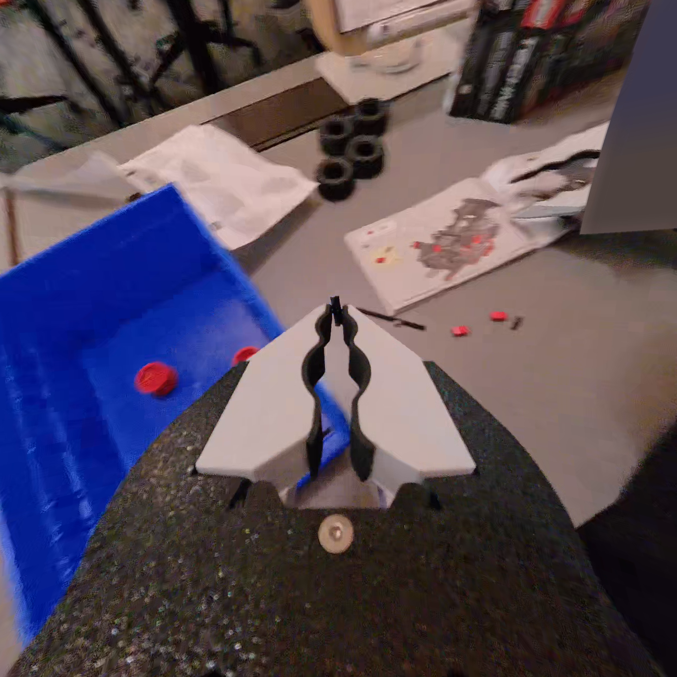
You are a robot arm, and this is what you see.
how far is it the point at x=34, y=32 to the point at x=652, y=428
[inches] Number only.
149.7

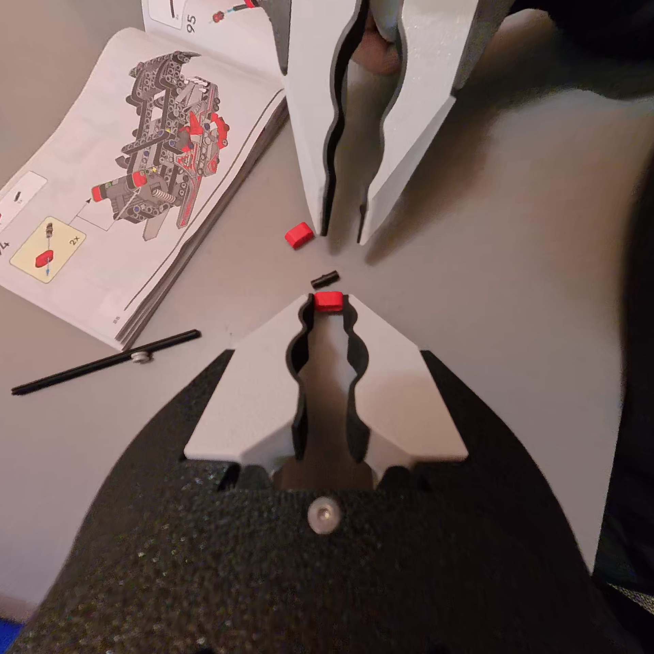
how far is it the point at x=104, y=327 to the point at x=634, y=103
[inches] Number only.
14.2

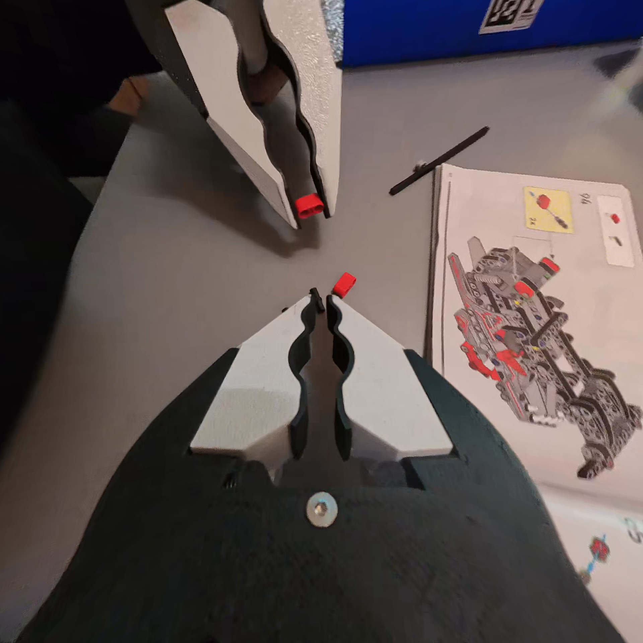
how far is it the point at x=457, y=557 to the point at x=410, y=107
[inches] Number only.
11.0

